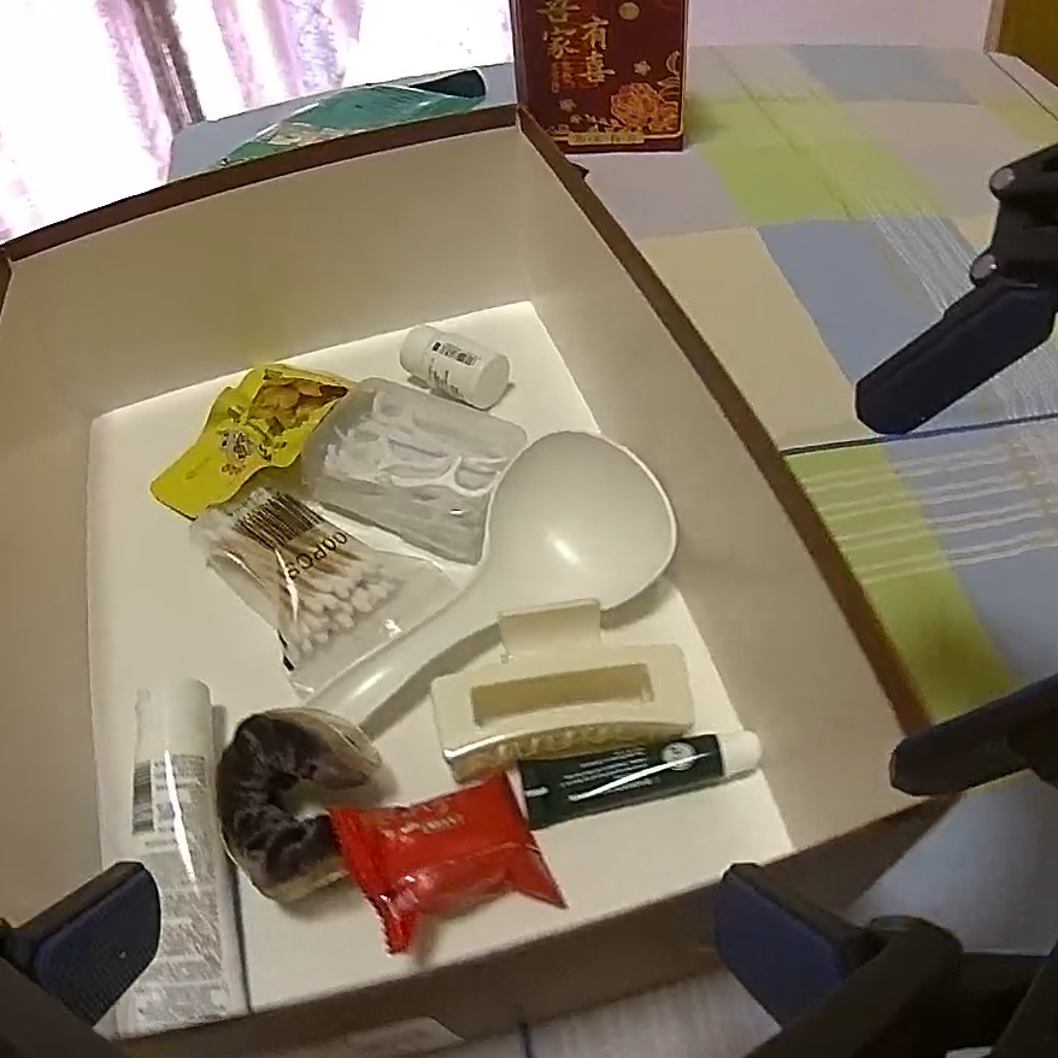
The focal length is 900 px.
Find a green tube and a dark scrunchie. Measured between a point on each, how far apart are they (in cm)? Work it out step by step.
Green tube: at (634, 773), depth ≈ 29.6 cm
Dark scrunchie: at (284, 795), depth ≈ 28.3 cm
Offset across the image ≈ 11.6 cm
Depth offset = 29.6 - 28.3 = 1.3 cm
Straight-line distance = √(offset across the image² + depth offset²) = √(11.6² + 1.3²) = 11.7 cm
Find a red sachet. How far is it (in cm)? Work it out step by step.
Location: (445, 864)
Edges: (356, 886), (531, 831)
Size in the image = √((531 - 356)² + (886 - 831)²) = 183 px
Actual size ≈ 5.9 cm
Depth = focal length × actual size / size in the image = 900 × 5.9 / 183 = 29.0 cm
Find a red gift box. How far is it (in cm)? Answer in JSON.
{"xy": [601, 31], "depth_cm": 43.9}
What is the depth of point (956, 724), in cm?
13.7
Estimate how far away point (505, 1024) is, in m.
0.25
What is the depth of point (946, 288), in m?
0.42
